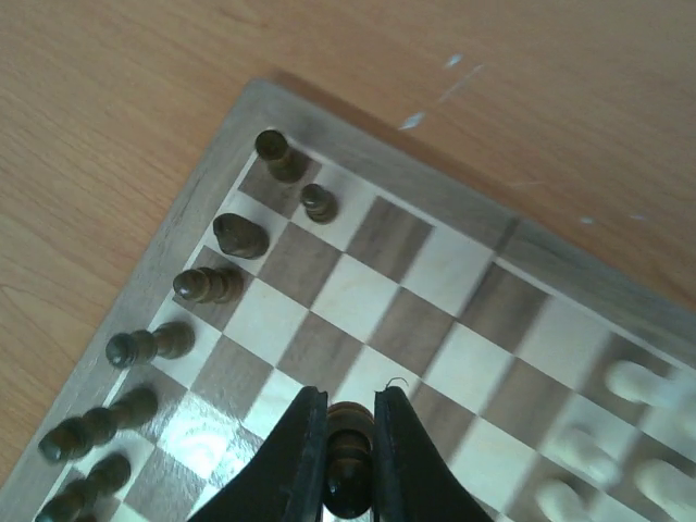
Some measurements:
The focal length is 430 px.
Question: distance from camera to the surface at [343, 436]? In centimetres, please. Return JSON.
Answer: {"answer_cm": 9.8}

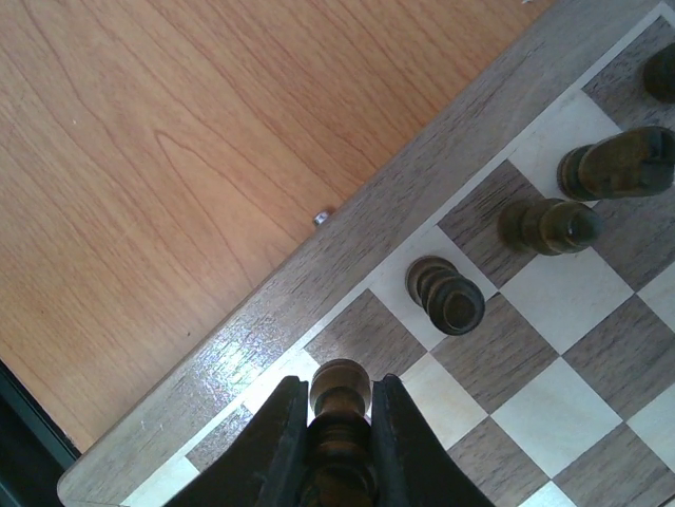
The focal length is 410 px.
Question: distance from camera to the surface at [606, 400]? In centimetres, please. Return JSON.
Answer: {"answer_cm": 13.3}

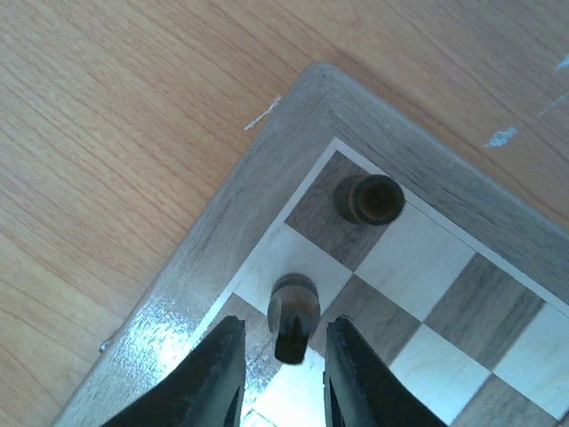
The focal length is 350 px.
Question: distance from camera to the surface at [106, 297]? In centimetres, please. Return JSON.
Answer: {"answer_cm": 15.0}

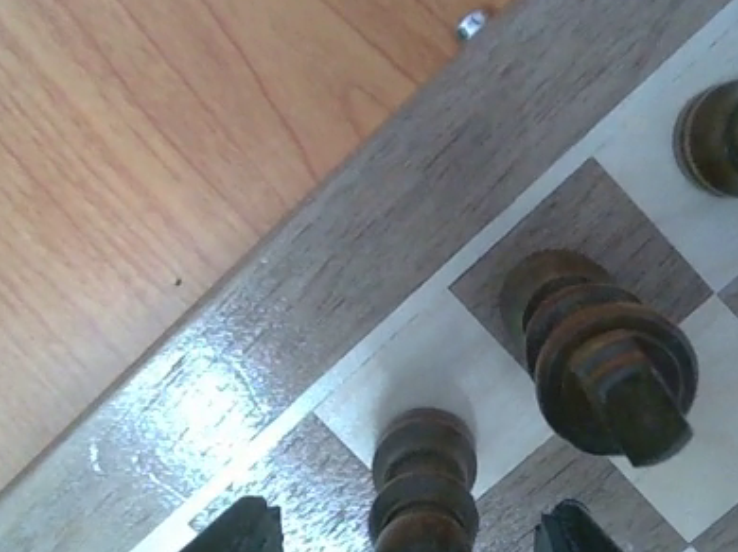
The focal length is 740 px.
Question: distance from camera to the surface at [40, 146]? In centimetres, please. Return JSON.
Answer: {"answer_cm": 14.8}

